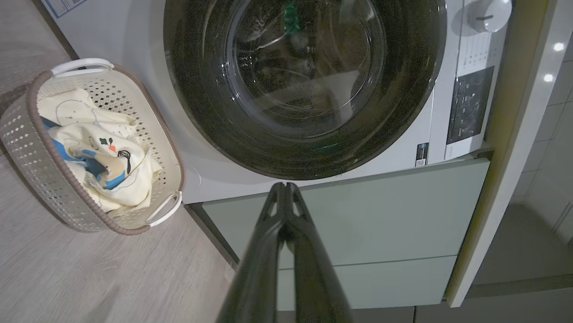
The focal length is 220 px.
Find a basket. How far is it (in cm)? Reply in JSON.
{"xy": [118, 92], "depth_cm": 44.1}
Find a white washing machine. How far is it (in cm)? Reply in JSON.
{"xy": [321, 91], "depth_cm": 45.9}
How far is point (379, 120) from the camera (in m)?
0.447
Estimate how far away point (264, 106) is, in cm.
49.4
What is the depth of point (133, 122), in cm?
47.0
